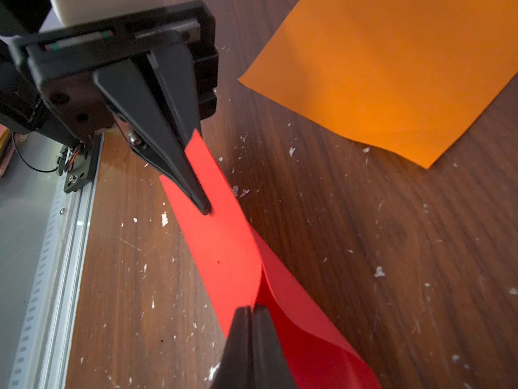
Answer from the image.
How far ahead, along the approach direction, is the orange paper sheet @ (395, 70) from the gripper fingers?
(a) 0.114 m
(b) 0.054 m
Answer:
(a) 0.114 m
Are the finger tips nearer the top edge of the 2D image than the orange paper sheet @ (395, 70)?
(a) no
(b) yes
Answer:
(a) no
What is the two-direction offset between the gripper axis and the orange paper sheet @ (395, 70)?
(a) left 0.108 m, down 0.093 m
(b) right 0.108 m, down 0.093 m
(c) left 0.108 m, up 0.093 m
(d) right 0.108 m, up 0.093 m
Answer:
(d) right 0.108 m, up 0.093 m
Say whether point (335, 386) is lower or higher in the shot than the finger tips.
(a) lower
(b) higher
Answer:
(a) lower
